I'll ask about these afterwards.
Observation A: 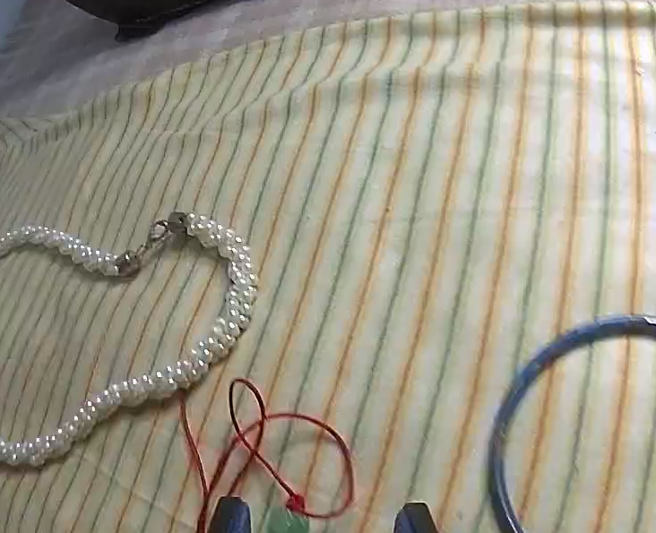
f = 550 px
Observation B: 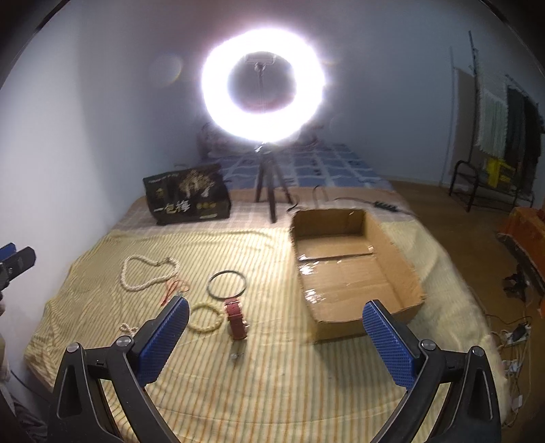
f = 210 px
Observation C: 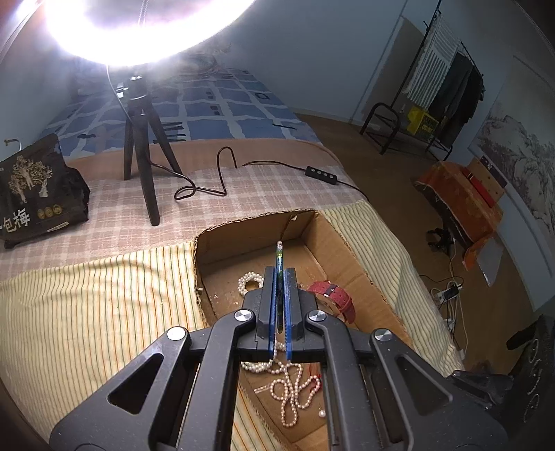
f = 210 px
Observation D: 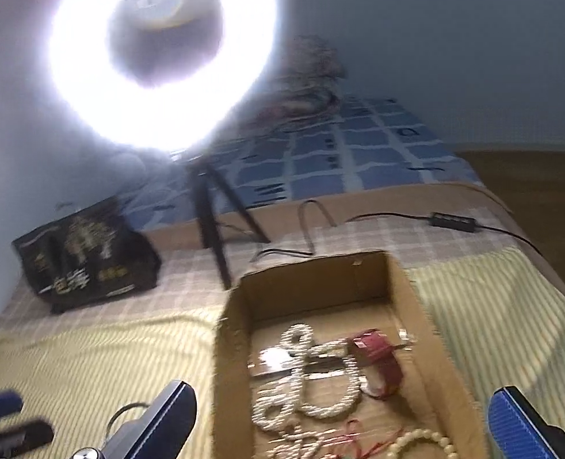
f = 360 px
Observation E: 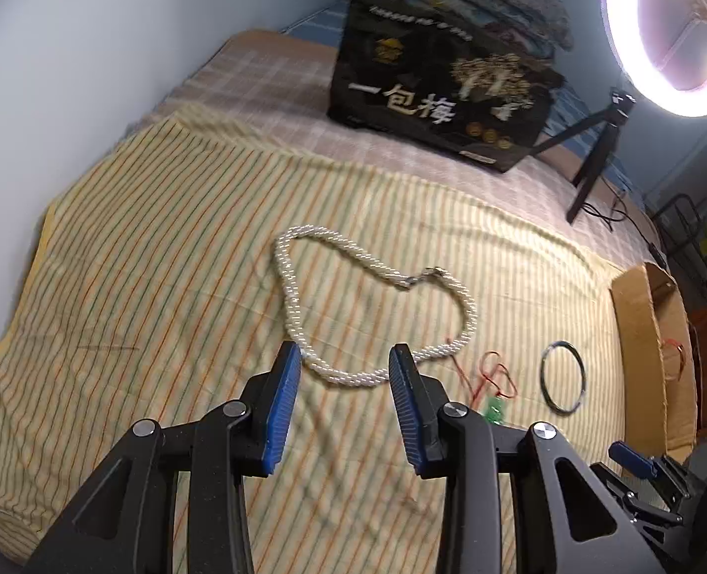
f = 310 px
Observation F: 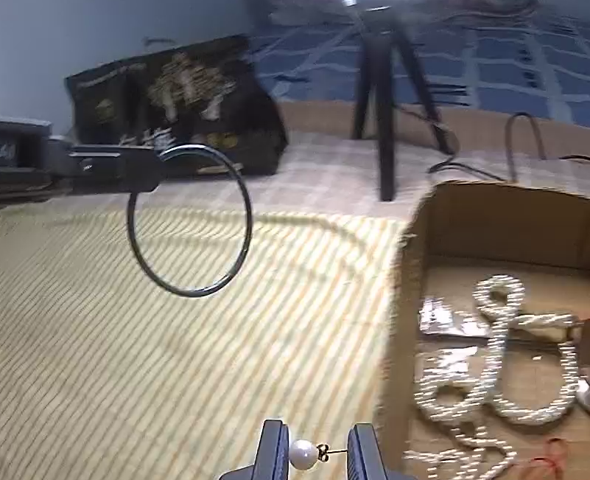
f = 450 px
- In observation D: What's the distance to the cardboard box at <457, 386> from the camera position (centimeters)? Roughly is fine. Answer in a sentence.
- From the lens, the cardboard box at <457, 386> is about 21 centimeters away.
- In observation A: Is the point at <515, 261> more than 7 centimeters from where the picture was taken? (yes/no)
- yes
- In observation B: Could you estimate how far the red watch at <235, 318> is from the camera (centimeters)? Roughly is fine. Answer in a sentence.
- The distance from the camera to the red watch at <235, 318> is 25 centimeters.
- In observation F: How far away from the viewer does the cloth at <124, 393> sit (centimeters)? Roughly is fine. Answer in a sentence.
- The camera is separated from the cloth at <124, 393> by 28 centimeters.
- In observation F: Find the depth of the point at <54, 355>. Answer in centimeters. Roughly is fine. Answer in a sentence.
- Measured from the camera, the point at <54, 355> is 32 centimeters away.
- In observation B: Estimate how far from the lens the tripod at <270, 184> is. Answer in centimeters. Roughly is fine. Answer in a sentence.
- The range from the camera to the tripod at <270, 184> is 52 centimeters.
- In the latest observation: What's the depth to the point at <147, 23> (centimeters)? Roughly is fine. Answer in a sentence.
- The estimated depth of the point at <147, 23> from the camera is 83 centimeters.
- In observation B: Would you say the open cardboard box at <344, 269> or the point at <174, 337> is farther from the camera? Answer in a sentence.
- Of the pair the open cardboard box at <344, 269> and the point at <174, 337>, the one farther out is the open cardboard box at <344, 269>.
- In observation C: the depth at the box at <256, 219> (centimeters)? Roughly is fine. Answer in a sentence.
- The camera's distance to the box at <256, 219> comes out to 24 centimeters.
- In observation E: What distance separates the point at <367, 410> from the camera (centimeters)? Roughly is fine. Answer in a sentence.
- The depth of the point at <367, 410> is 18 centimeters.
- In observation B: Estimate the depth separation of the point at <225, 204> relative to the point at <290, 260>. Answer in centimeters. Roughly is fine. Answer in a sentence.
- Taking the point at <290, 260> as the reference, the point at <225, 204> is farther away by 14 centimeters.
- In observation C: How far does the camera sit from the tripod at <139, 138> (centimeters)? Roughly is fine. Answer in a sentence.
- The range from the camera to the tripod at <139, 138> is 22 centimeters.
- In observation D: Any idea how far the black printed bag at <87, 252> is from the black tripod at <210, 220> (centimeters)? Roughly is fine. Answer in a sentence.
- The black printed bag at <87, 252> and the black tripod at <210, 220> sit about 21 centimeters from each other.
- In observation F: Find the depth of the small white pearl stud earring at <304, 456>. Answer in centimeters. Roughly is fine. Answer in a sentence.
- The depth of the small white pearl stud earring at <304, 456> is 12 centimeters.
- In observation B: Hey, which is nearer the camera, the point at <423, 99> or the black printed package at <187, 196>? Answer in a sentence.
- Looking at the point at <423, 99> and the black printed package at <187, 196>, the camera sits closer to the black printed package at <187, 196>.
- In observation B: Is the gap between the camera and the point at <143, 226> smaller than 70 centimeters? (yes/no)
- yes
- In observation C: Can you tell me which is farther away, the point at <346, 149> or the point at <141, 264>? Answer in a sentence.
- Between the point at <141, 264> and the point at <346, 149>, the one that lies farther from the camera is the point at <346, 149>.
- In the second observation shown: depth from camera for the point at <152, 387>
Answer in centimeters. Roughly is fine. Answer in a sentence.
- Judging by eye, the point at <152, 387> is 20 centimeters from the camera.
